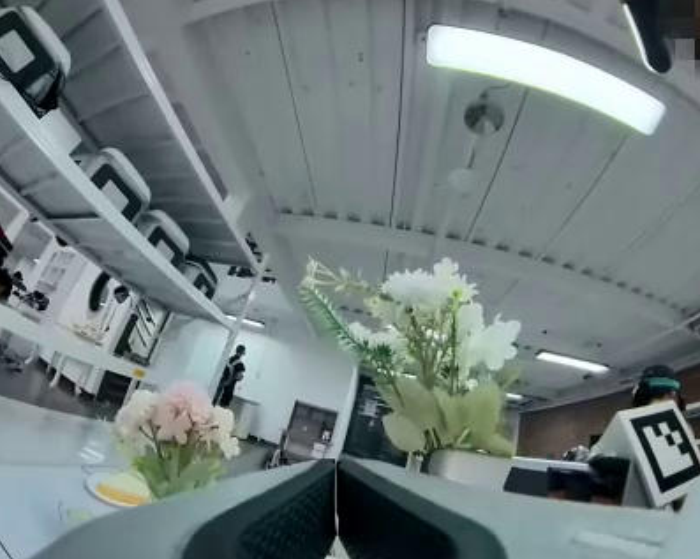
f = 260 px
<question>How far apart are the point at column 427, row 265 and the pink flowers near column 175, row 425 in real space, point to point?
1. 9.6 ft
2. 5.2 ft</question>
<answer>1</answer>
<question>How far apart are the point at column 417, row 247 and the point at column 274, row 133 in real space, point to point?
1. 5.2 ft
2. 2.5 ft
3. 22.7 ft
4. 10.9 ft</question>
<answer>1</answer>
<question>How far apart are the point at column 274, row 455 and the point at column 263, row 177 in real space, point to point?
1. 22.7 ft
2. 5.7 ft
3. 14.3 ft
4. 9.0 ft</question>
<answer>3</answer>
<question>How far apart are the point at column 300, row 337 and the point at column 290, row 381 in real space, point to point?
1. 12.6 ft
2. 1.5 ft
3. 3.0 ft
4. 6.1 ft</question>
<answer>3</answer>
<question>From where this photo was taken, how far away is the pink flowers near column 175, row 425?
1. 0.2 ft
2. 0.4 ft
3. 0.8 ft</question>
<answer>3</answer>
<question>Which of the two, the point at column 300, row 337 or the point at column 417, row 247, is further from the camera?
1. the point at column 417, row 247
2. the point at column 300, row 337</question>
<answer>2</answer>
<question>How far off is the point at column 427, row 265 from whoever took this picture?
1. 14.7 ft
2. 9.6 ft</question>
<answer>2</answer>
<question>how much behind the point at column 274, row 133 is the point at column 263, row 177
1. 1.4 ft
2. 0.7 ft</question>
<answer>1</answer>
